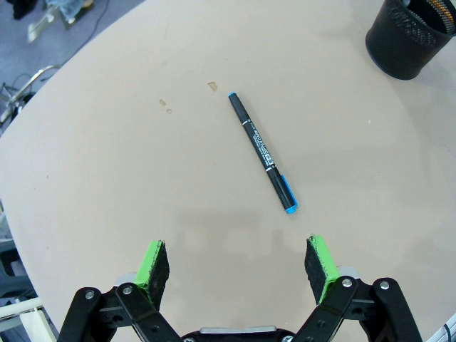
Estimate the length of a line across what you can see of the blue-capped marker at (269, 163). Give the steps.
Actual span ≈ 13.2 cm
Endpoints: (233, 92), (294, 212)
Span in pixels = √((294 - 233)² + (212 - 92)²) = 135 px
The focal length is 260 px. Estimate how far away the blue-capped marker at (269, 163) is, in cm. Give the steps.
Depth = focal length × actual span / span in pixels = 260 × 13.2 / 135 = 25.4 cm
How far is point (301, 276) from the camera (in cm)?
23.2
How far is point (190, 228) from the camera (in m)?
0.253
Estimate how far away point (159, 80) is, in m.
0.275
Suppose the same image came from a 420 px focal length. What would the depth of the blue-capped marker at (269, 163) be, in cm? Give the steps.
Depth = focal length × actual span / span in pixels = 420 × 13.2 / 135 = 41.1 cm
